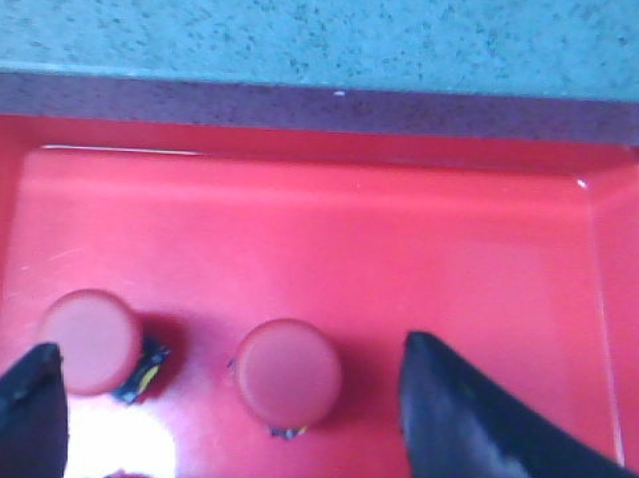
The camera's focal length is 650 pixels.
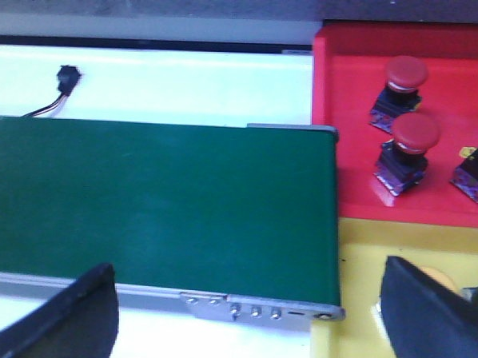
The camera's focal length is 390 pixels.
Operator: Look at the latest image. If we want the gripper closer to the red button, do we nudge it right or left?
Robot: Right.
